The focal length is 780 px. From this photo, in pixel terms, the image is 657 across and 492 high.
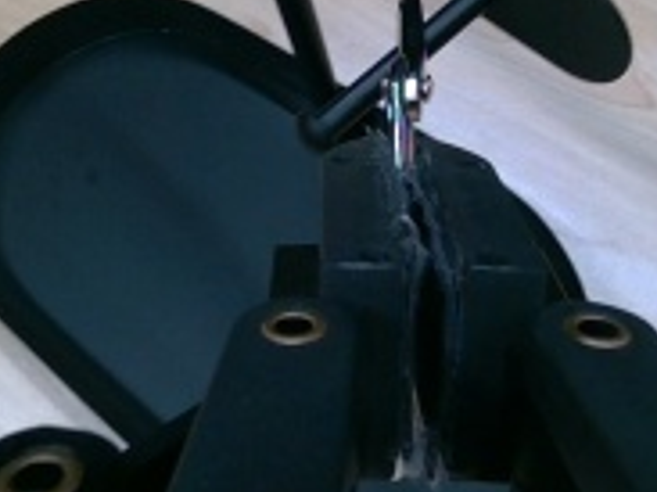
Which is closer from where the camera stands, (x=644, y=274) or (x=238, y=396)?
(x=238, y=396)

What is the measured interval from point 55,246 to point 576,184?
8.76 inches

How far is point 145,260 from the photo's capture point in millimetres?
334

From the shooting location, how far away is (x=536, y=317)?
0.077 m

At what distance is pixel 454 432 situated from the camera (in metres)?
0.081

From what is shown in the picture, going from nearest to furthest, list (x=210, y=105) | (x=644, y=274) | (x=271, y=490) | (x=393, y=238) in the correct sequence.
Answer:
(x=271, y=490)
(x=393, y=238)
(x=644, y=274)
(x=210, y=105)

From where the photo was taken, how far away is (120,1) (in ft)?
1.167

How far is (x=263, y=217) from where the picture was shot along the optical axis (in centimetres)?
33.0

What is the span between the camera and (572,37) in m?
0.119

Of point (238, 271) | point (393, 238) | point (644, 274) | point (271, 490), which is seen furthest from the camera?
point (238, 271)

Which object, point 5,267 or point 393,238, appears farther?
point 5,267

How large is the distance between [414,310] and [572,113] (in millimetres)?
266

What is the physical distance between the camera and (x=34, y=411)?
321 millimetres

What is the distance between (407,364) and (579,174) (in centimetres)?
25.2

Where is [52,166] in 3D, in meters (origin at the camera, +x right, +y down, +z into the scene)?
(-0.127, -0.037, 0.359)

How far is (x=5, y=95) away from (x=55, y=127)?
2.8cm

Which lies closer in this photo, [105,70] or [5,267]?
[5,267]

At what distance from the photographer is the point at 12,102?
1.207 feet

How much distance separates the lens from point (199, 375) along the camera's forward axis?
1.027 feet

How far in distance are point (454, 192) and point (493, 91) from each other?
25.5cm

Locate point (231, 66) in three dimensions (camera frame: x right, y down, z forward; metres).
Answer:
(-0.044, -0.083, 0.356)

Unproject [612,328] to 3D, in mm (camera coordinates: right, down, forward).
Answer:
(27, 8, 75)

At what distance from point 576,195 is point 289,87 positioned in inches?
5.11
